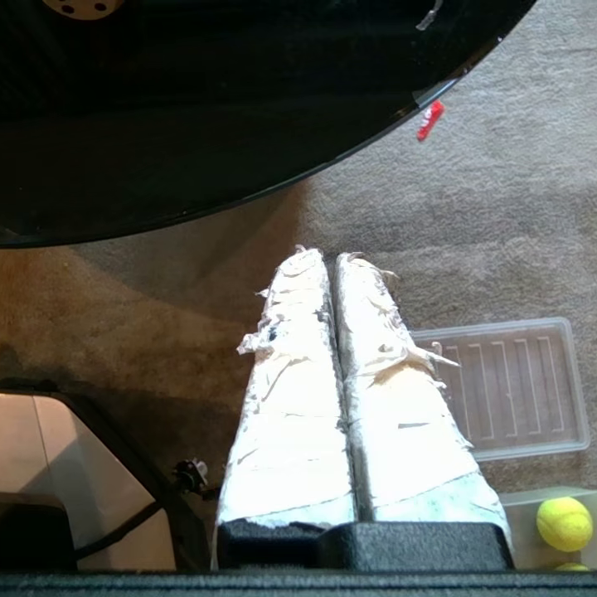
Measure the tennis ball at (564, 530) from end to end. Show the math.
Real size ≈ 6.8 cm
Edge pixels: (564, 497), (564, 552)
Size in pixels = 552 - 497 = 55 px
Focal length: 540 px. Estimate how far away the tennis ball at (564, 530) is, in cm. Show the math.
Depth = focal length · real size / size in pixels = 540 · 6.8 / 55 = 66.8 cm
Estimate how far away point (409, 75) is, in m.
0.343
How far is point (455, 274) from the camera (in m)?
0.754
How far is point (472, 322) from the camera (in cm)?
74.4
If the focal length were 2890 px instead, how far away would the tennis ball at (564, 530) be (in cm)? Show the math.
Depth = focal length · real size / size in pixels = 2890 · 6.8 / 55 = 357.3 cm
